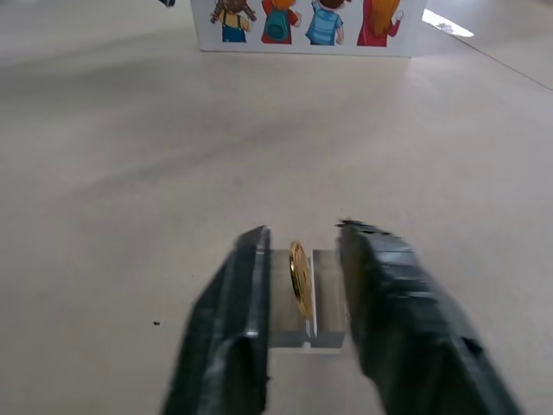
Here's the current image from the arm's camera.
> Would the point at (250, 196) be more than 10 cm from the camera in this shot?
A. Yes
B. No
A. Yes
> Can you tell how far the point at (432, 222) is from the camera?
A. 15.7 cm
B. 4.0 cm
C. 7.9 cm
D. 2.0 cm
A. 15.7 cm
> Estimate the distance from the camera to the point at (533, 351).
A. 11.7 cm
B. 21.6 cm
A. 11.7 cm
> how much behind the point at (473, 241) is the point at (86, 185)
A. 3.1 cm
B. 4.6 cm
A. 3.1 cm
> Give the depth of the point at (208, 169) relative to the camera.
A. 18.5 cm
B. 12.1 cm
A. 18.5 cm
> quick q: the point at (393, 140) under 8.4 cm from the cam?
A. Yes
B. No
B. No
> Estimate how far the point at (473, 241) lies from the point at (432, 222) in the physical scene. (in cm)
1.9 cm
